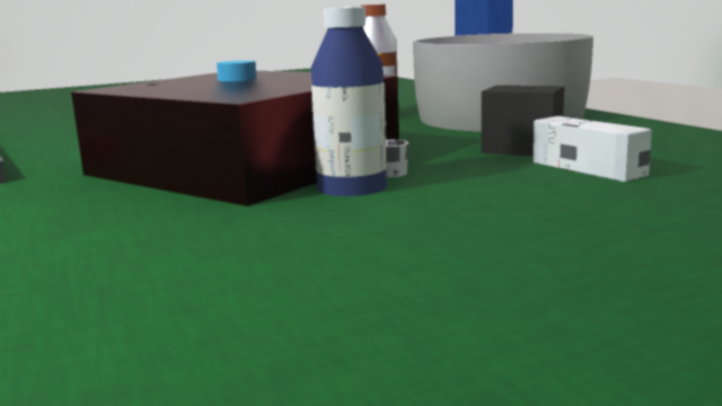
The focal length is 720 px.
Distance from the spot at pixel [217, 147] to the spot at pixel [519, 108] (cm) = 27 centimetres
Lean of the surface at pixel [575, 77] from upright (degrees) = 3 degrees
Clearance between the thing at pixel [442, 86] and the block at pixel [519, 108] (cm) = 6 centimetres
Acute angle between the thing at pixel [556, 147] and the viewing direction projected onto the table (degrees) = 34 degrees
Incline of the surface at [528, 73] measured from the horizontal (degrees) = 88 degrees
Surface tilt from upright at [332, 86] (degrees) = 1 degree
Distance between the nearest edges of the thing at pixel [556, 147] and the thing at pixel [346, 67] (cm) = 14 centimetres
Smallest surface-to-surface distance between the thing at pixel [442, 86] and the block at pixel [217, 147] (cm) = 13 centimetres
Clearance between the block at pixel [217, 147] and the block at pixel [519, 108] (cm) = 7 centimetres
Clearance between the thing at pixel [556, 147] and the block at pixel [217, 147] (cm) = 12 centimetres
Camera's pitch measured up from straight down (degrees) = 74 degrees
